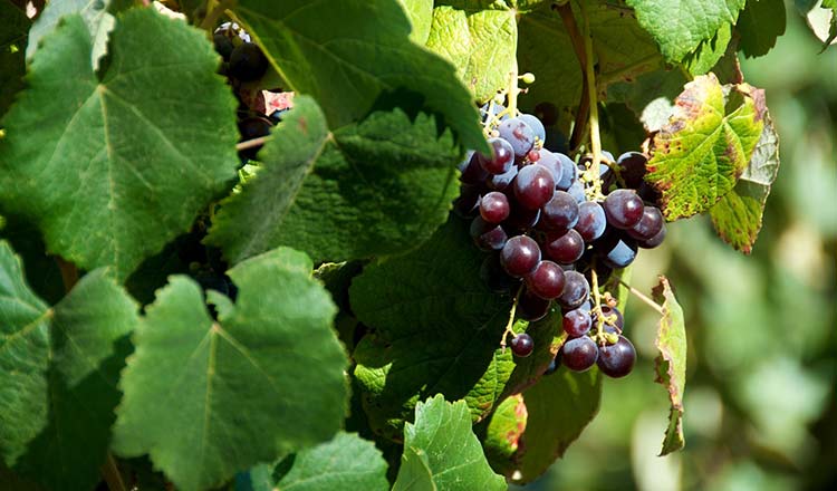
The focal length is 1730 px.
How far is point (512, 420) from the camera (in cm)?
92.4
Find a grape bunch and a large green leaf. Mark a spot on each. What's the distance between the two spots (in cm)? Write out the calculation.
Grape bunch: pixel (558, 234), depth ~ 81.9 cm
Large green leaf: pixel (342, 188), depth ~ 70.5 cm
Difference in the image plane ~ 9.9 cm
Depth difference = 81.9 - 70.5 = 11.4 cm
Distance = sqrt(difference in the image plane**2 + depth difference**2) = sqrt(9.9**2 + 11.4**2) = 15.1 cm
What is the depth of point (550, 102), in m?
0.927
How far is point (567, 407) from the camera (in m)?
1.023
